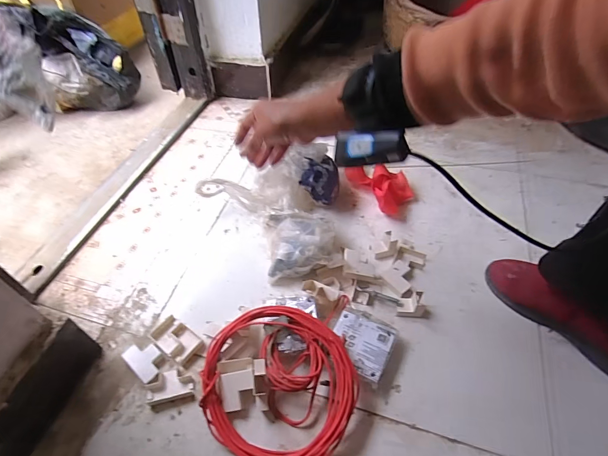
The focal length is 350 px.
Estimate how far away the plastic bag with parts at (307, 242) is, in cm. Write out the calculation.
Edge pixels: (269, 246), (340, 246)
Actual size ≈ 13.2 cm
Size in pixels = 340 − 269 = 71 px
Depth = focal length × actual size / size in pixels = 350 × 13.2 / 71 = 65.1 cm
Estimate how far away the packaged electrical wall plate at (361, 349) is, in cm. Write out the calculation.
Edge pixels: (332, 327), (388, 359)
Actual size ≈ 9.7 cm
Size in pixels = √((388 − 332)² + (359 − 327)²) = 64 px
Depth = focal length × actual size / size in pixels = 350 × 9.7 / 64 = 53.0 cm
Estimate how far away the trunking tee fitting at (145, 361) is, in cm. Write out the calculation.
Edge pixels: (130, 346), (156, 377)
Actual size ≈ 6.5 cm
Size in pixels = √((156 − 130)² + (377 − 346)²) = 40 px
Depth = focal length × actual size / size in pixels = 350 × 6.5 / 40 = 56.9 cm
